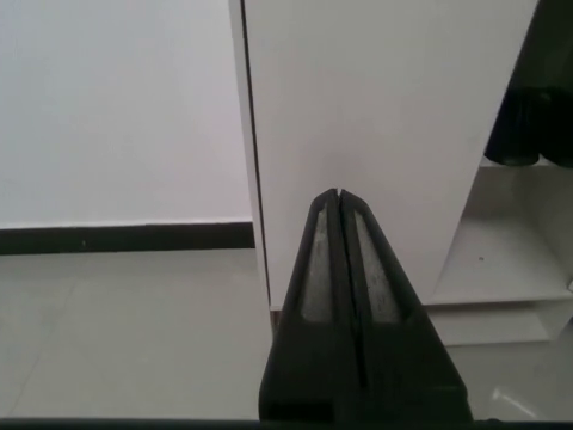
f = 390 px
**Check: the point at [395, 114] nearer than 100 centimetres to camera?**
Yes

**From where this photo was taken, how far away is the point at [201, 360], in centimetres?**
Estimated at 74.2 centimetres.

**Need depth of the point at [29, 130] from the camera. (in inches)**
Close to 29.5 inches.

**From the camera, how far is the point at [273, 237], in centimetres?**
Roughly 51.1 centimetres.

